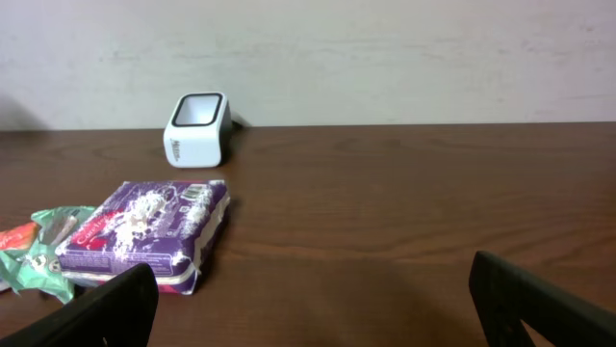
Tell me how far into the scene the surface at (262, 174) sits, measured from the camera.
I'd estimate 0.471 m.
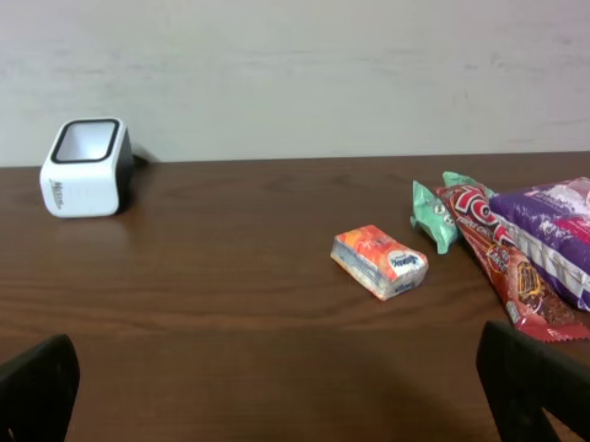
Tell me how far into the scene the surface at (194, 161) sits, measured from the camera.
I'd estimate 0.612 m.
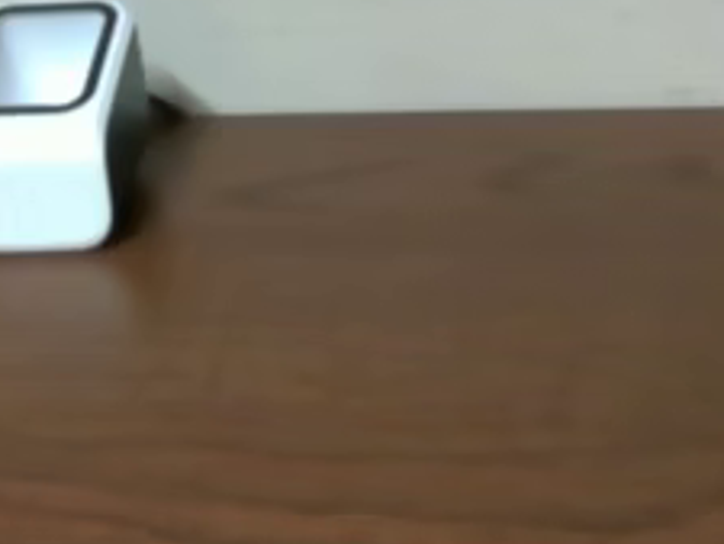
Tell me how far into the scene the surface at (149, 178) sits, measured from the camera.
I'd estimate 0.565 m.
